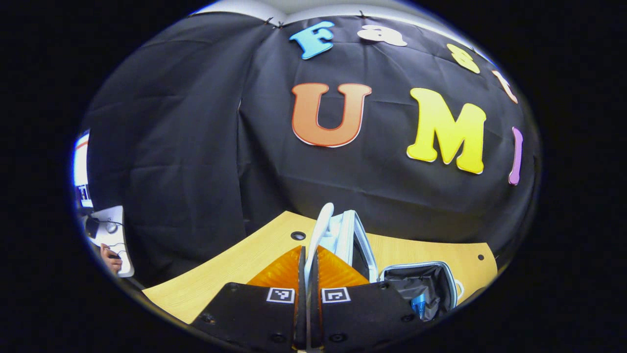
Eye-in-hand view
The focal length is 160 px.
I'd like the distance from the camera to the point at x=413, y=277. Round it. Write numbers in words.
=> twenty-nine centimetres
What is the distance between the camera and the point at x=349, y=135? Round it. Write numbers in words.
=> fifty-two centimetres
Need depth of the point at x=429, y=245 from the camera. Round it. Write numbers in words.
=> forty-three centimetres
What distance is there between the point at x=349, y=135 and the point at x=429, y=245? Round it. Write numbers in words.
=> fifty-eight centimetres
So how far away from us is the point at x=216, y=81 in this picture? Round it. Write numbers in words.
=> forty-nine centimetres
Distance of the point at x=243, y=231 from camera < 60 centimetres? Yes or no?
=> no
The point at x=293, y=283 — depth? Round it. Write numbers in words.
=> eight centimetres
